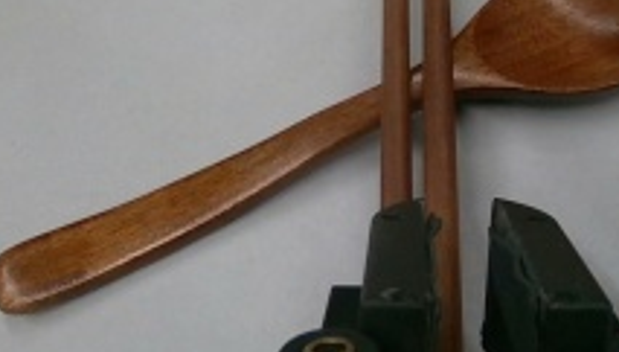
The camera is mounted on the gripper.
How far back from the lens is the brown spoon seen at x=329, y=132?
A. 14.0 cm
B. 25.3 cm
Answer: A. 14.0 cm
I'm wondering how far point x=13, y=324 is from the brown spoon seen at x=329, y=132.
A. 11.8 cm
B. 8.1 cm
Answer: B. 8.1 cm
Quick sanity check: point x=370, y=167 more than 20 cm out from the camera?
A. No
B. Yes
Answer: A. No
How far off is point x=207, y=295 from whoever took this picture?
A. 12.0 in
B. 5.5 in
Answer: B. 5.5 in
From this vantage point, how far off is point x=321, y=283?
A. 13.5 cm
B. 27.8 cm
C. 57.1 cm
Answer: A. 13.5 cm
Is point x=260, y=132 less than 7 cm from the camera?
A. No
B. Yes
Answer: A. No
